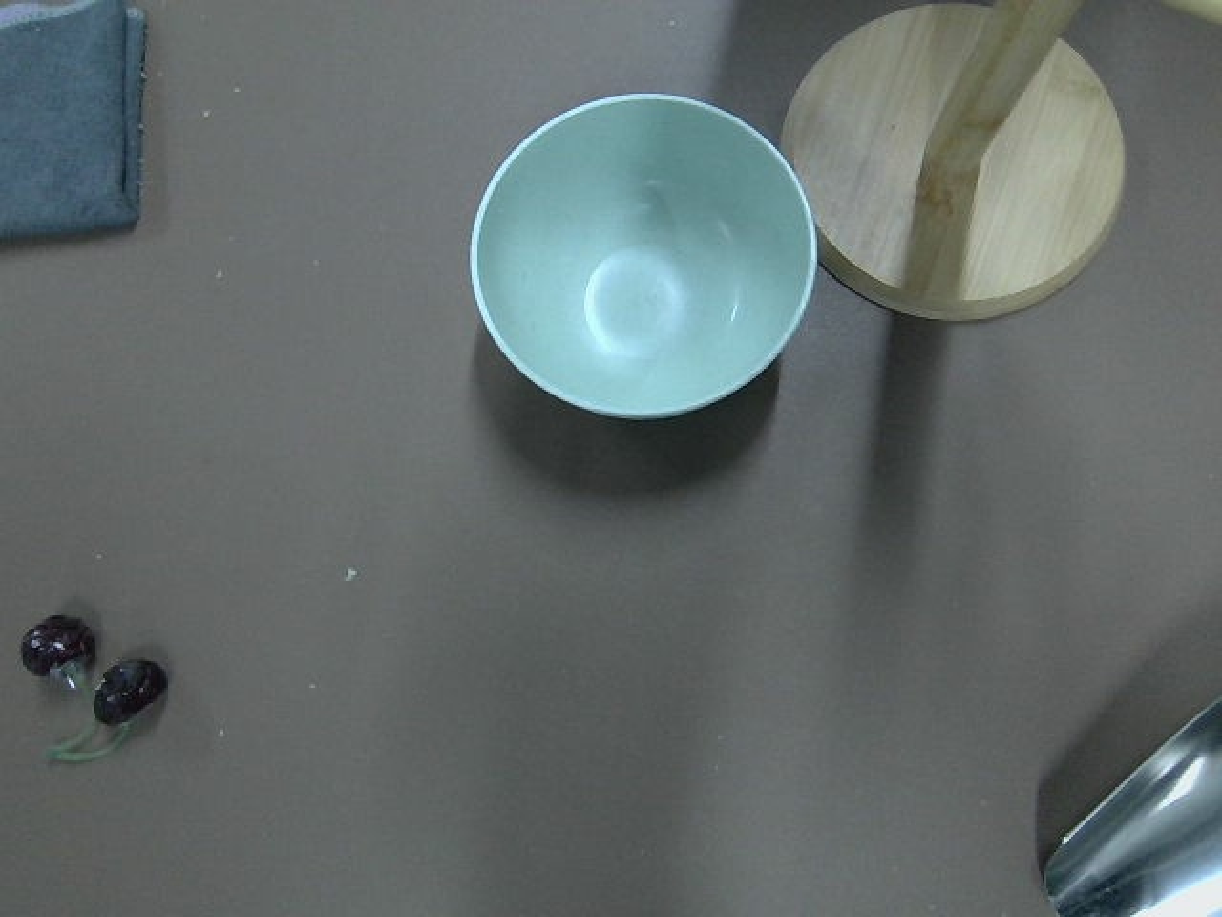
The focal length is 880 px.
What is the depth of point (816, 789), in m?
0.350
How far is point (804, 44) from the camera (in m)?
0.416
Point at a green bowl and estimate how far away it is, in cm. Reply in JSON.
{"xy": [642, 239], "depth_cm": 38.9}
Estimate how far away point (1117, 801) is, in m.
0.324
